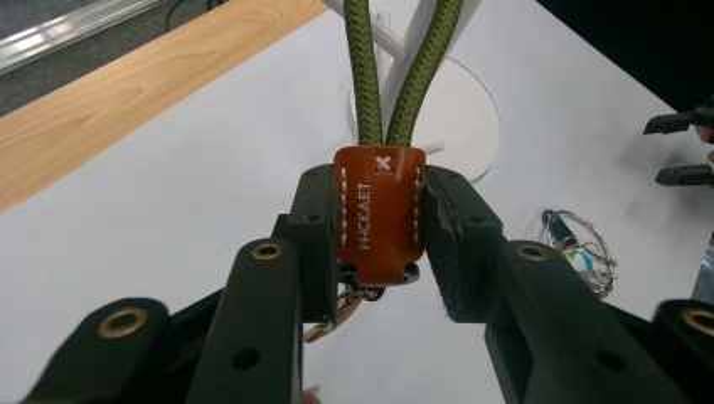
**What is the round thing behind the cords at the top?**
It is a flat white disc that looks like the base of a stand.

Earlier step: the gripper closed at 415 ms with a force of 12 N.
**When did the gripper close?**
The gripper closed at 415 ms.

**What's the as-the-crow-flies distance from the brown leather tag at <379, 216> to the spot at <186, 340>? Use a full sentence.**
From the brown leather tag at <379, 216> to the spot at <186, 340> it is 60 millimeters.

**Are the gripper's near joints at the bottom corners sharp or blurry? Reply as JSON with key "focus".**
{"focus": "blurry"}

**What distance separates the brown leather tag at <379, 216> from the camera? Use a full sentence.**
Seen from the camera, the brown leather tag at <379, 216> lies at a depth of 108 millimeters.

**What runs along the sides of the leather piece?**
Lines of pale stitching run along its sides.

